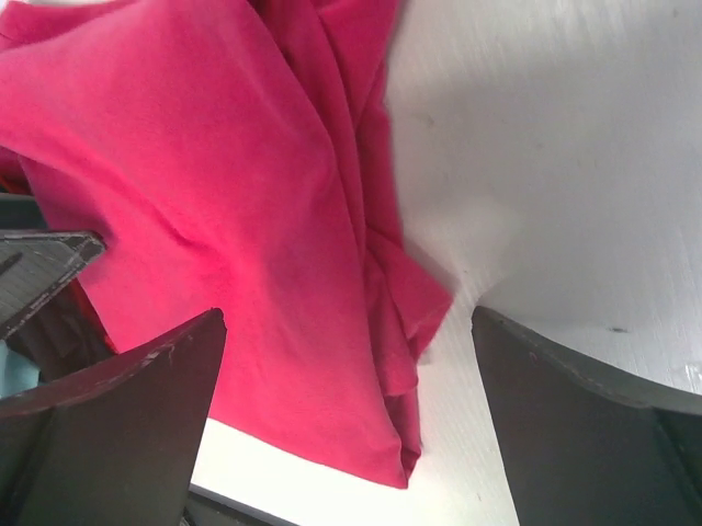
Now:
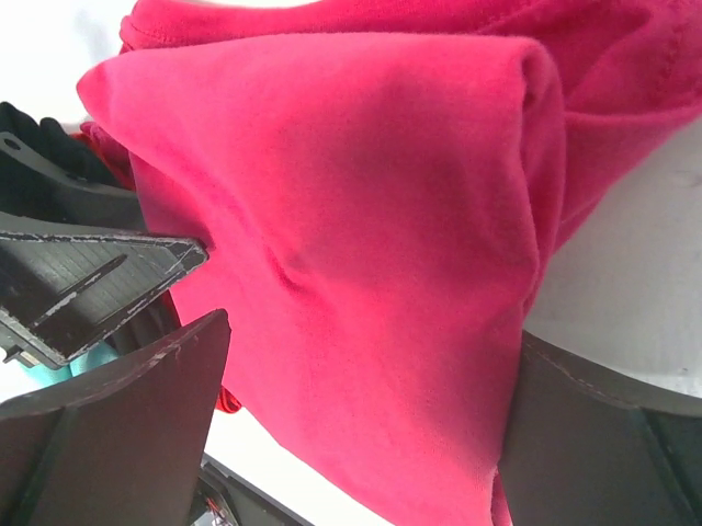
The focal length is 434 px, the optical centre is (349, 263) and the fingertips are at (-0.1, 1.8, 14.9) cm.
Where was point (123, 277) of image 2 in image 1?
[22, 276]
